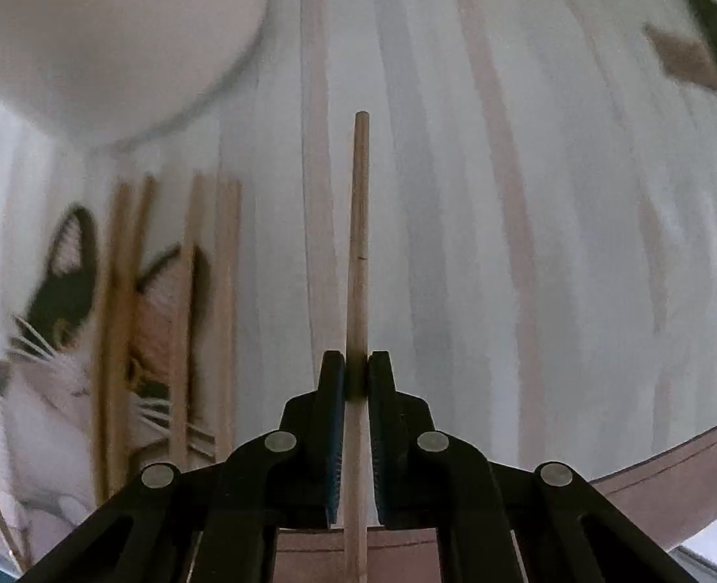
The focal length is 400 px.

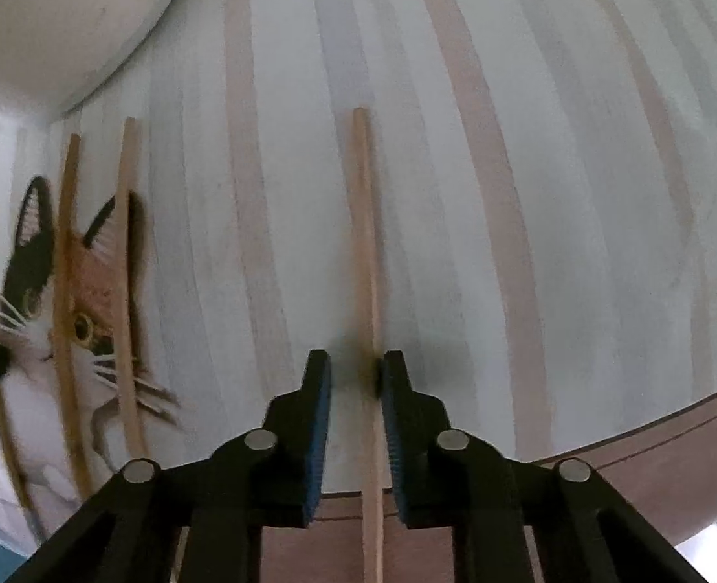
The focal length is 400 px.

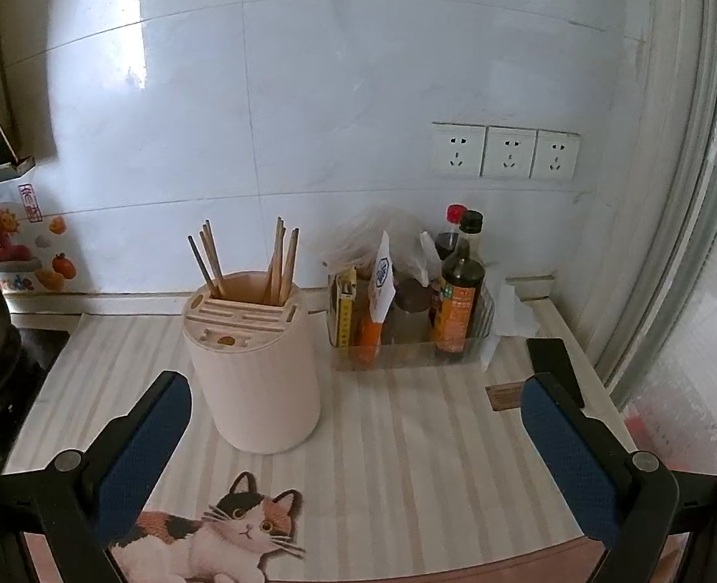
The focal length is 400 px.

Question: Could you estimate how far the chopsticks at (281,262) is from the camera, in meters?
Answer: 0.464

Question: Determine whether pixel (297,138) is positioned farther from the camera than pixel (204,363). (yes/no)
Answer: Yes

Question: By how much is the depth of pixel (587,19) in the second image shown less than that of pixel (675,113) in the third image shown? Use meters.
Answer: 0.283

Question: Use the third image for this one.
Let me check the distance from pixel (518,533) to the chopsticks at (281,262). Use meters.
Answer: 0.450

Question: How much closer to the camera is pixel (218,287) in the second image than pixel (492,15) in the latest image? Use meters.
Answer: 0.293

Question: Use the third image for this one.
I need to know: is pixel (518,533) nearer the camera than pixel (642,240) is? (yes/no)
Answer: Yes

